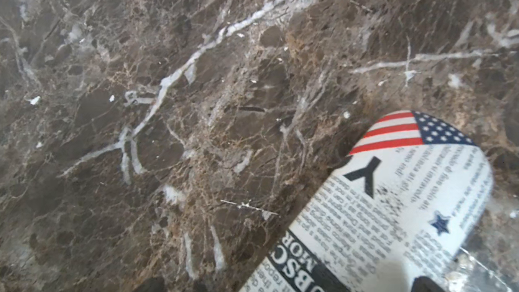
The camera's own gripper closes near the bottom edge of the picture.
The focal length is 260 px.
Relative to the jaws, the side-to-side position of the eyeglass case at pixel (x=380, y=235) is 1.6 in to the right.
The approach-axis offset between the TCP and the eyeglass case at pixel (x=380, y=235) is 0.8 in.
